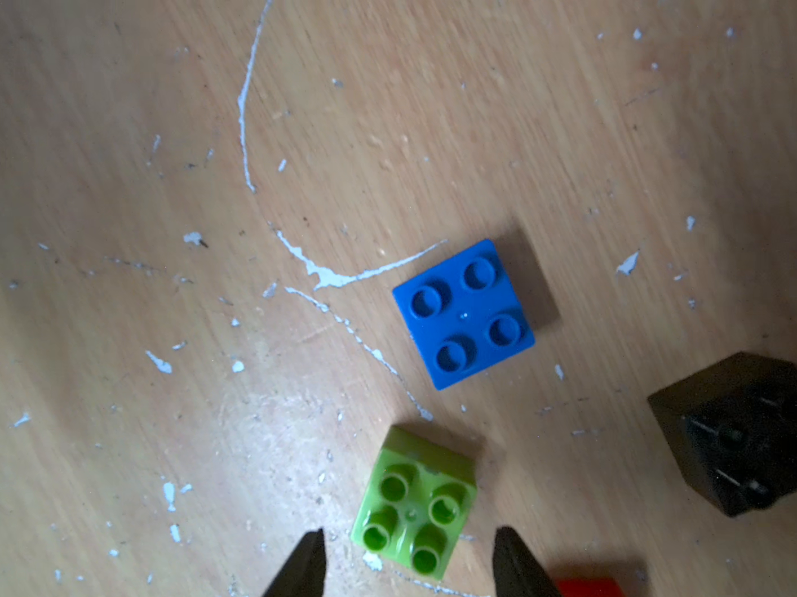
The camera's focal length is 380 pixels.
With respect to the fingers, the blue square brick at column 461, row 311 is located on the right.
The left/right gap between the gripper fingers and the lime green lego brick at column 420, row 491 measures 0.2in to the right.
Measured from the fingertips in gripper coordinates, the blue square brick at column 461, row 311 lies 0.7in to the right, 1.8in up and 1.5in forward.
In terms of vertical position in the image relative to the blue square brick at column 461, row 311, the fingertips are further down.
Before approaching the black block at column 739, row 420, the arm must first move 3.6in to the right and 0.9in up.
